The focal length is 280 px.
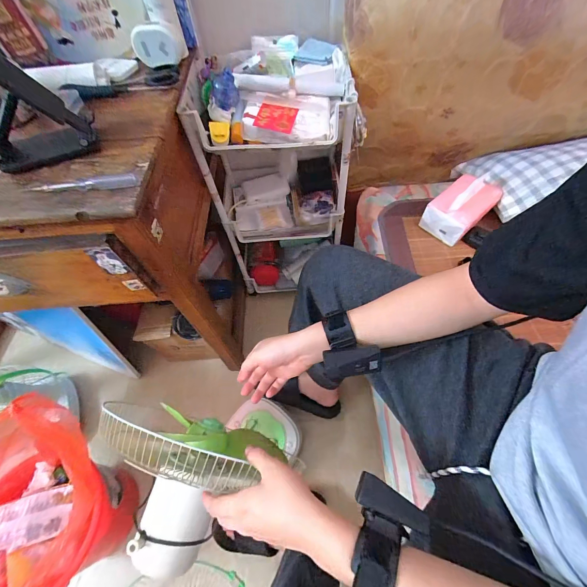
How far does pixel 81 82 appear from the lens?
43.2 centimetres

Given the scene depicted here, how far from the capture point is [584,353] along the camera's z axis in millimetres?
205

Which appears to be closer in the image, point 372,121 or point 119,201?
point 119,201

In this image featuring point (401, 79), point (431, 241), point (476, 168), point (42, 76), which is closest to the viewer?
point (42, 76)

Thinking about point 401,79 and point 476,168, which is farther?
point 476,168

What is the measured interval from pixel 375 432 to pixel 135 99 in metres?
0.871

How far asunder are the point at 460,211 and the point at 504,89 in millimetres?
226

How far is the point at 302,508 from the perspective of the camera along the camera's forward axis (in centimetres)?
27.9

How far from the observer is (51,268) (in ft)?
1.244

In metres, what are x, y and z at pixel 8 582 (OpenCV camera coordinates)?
(-0.493, 0.500, 0.493)

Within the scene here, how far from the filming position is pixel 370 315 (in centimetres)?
38.0

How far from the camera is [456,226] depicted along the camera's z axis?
0.606 m

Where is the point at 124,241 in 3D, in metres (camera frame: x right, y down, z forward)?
(-0.220, -0.068, 0.371)

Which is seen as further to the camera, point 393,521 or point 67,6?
point 67,6

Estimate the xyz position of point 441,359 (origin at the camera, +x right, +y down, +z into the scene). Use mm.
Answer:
(201, 89, 385)

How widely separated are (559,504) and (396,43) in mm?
638

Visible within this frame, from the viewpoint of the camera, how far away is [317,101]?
0.536m

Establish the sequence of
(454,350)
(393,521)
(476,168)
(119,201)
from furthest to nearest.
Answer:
(476,168), (454,350), (119,201), (393,521)

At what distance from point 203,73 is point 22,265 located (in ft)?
1.465

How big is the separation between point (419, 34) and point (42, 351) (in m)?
1.264

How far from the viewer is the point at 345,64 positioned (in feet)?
1.718

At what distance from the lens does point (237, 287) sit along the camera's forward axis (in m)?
0.822

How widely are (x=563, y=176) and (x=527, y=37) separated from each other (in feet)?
0.886
